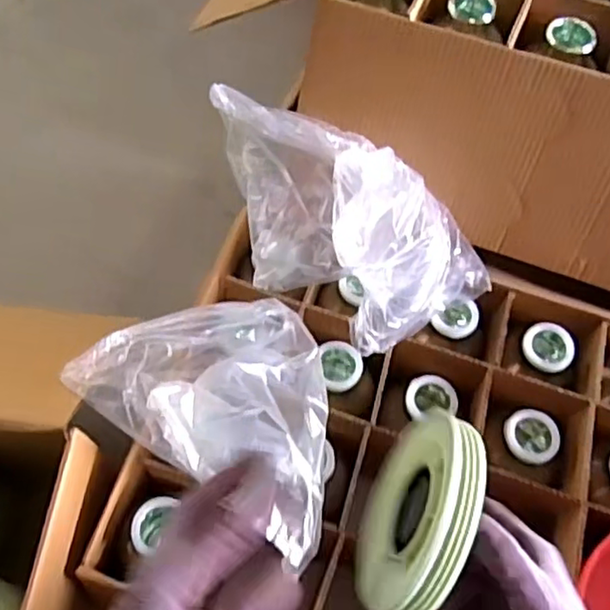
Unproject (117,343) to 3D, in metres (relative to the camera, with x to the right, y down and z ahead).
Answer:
(-0.196, 0.040, 0.665)

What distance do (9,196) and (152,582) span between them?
89.1cm

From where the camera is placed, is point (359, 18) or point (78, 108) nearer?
point (359, 18)

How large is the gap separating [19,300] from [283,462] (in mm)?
663

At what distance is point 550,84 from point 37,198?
2.697 ft

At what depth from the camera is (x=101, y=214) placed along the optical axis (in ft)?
3.637

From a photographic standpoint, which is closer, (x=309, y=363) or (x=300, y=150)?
(x=309, y=363)

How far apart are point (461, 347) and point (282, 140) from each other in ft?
1.085

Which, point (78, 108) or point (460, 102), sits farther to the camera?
point (78, 108)

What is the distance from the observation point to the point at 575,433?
0.725m

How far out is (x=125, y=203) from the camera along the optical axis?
1.125m

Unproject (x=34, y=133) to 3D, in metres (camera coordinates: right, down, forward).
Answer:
(-0.482, -0.306, 1.138)

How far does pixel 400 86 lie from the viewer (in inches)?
29.42

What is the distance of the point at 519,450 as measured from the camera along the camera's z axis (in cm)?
68.7

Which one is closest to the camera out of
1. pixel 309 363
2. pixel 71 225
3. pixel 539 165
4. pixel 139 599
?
pixel 139 599

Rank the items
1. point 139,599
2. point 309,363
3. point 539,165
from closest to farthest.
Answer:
point 139,599, point 309,363, point 539,165

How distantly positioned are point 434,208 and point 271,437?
312 millimetres

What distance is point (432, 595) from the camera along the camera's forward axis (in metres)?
0.351

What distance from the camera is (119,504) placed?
2.082 feet

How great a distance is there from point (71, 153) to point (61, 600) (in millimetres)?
818

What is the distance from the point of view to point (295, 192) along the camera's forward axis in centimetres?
76.9

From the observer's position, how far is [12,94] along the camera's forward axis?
113.7cm

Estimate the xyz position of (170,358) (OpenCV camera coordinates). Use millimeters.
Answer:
(-145, 58, 685)
